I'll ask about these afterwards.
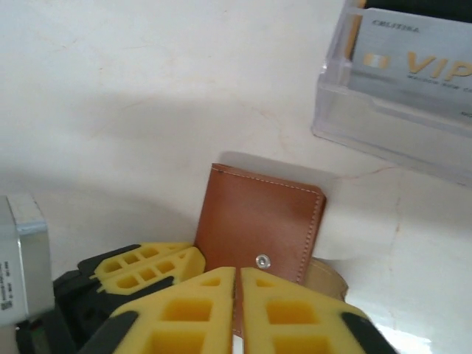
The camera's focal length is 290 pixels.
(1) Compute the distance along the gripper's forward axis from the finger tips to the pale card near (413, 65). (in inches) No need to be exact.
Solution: 3 inches
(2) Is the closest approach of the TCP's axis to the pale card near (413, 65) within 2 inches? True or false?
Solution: false
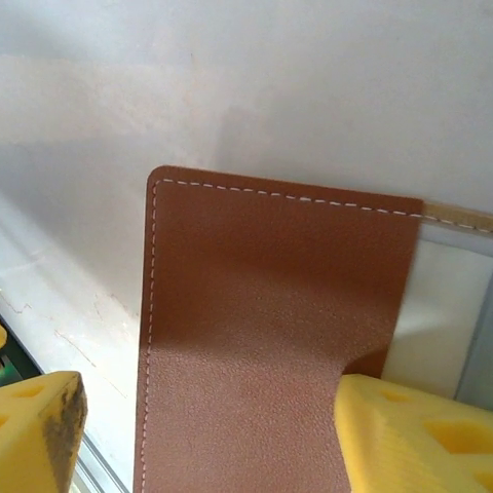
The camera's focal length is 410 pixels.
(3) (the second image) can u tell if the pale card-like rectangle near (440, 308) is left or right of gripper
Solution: right
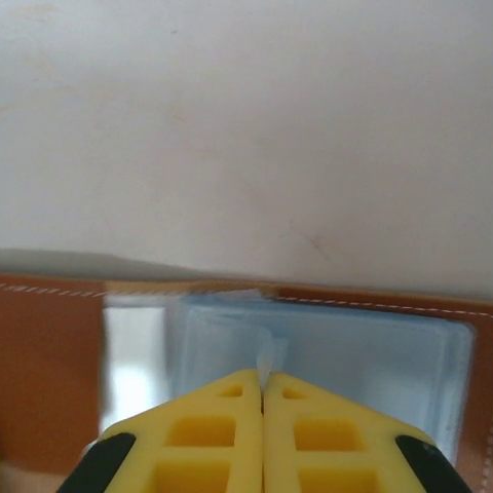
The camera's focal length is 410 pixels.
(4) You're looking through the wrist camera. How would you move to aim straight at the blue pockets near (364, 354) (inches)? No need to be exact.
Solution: right: 1 inch; up: 0 inches
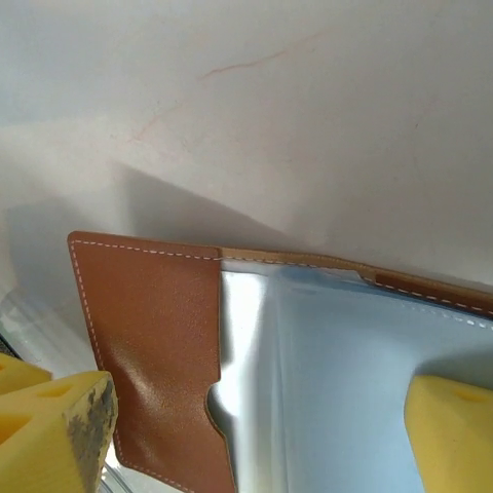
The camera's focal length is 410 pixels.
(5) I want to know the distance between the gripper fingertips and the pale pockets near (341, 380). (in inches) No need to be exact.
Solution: 1 inch
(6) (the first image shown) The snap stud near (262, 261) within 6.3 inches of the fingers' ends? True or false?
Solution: true
